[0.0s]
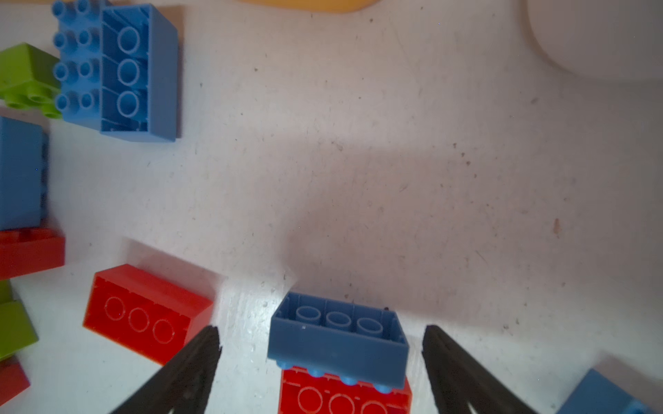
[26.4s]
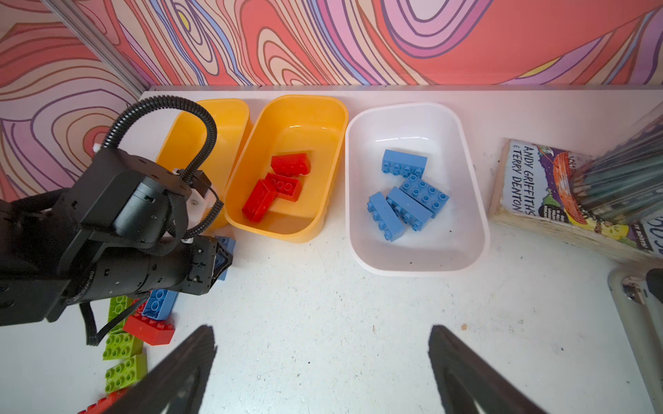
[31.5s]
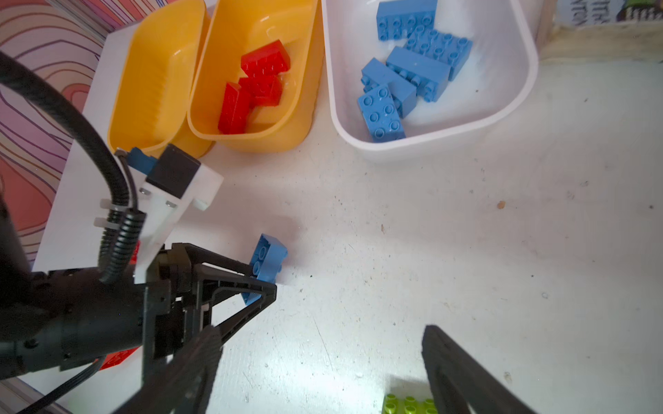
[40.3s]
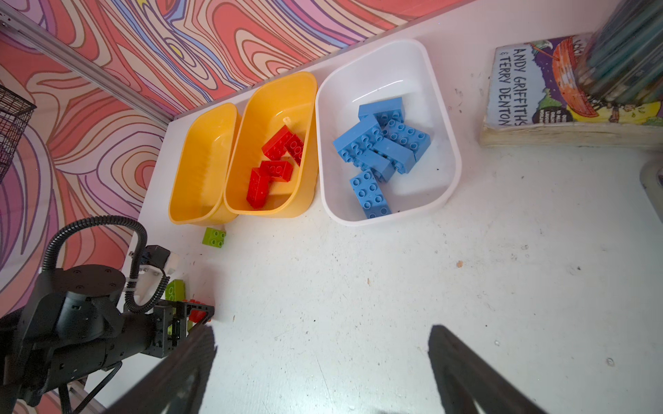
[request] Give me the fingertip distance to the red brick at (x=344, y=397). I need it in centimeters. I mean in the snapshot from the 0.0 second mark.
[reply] About 5.3 centimetres.
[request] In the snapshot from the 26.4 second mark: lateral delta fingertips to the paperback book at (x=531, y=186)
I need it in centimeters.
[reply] Right: 29.2 centimetres.
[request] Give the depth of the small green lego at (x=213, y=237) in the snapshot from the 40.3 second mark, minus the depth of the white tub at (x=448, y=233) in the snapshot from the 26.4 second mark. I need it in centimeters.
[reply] 12.0 centimetres.
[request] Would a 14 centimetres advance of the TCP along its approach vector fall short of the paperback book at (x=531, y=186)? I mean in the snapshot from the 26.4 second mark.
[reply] Yes.
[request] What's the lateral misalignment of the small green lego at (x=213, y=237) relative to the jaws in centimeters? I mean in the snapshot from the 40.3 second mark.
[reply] Left: 19.8 centimetres.
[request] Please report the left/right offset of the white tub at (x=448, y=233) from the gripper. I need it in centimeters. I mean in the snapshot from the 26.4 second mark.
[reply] Right: 19.0 centimetres.
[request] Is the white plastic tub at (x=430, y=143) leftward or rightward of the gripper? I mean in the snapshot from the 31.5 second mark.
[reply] Right.
